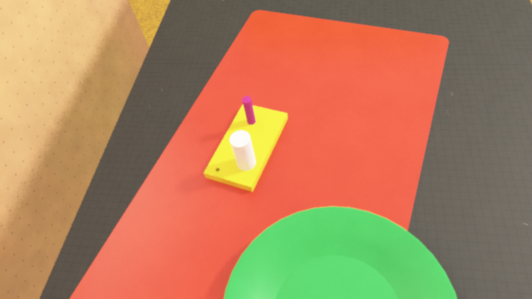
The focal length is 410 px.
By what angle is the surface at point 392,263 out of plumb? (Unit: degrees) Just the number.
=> 67
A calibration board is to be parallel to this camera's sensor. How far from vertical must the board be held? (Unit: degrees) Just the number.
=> 53
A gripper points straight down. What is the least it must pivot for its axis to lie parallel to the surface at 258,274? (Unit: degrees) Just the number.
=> 62
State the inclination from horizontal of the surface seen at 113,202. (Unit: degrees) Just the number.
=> 0
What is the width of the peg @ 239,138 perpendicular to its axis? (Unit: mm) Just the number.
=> 23
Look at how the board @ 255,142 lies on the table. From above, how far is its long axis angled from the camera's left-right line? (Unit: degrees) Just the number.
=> 68
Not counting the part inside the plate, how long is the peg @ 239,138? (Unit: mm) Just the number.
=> 48
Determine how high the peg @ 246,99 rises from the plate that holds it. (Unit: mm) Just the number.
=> 42
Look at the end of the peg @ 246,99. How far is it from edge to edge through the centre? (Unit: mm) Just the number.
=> 11
